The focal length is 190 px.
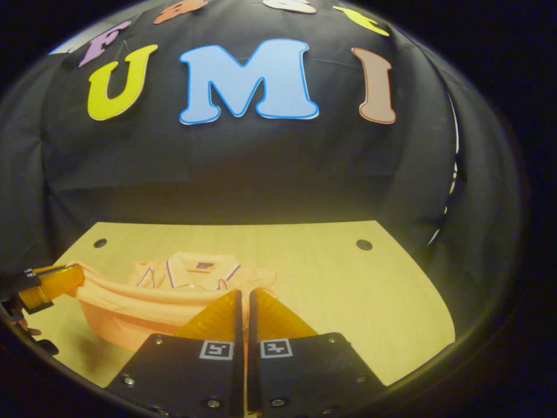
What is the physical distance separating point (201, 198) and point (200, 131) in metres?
0.214

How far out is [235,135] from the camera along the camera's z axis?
0.420 metres

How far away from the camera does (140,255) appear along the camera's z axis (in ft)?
1.220

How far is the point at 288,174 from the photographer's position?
1.623 feet

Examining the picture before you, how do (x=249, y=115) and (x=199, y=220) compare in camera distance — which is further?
(x=199, y=220)

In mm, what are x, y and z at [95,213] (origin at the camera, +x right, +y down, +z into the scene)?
(-676, 12, 437)

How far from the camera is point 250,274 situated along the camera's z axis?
37.1cm

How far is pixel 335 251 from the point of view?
47.7 cm

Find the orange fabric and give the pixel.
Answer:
(144, 307)

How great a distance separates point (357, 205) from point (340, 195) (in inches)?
3.34

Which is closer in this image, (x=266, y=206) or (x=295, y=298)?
(x=295, y=298)

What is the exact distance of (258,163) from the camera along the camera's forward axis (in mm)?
466

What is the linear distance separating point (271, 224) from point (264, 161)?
0.225m

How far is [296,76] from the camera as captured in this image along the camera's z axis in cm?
35.3

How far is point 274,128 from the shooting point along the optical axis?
423mm

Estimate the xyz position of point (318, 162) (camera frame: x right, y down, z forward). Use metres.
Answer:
(0.113, -0.144, 0.487)

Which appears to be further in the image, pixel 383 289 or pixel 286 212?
pixel 286 212

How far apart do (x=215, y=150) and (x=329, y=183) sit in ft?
1.096
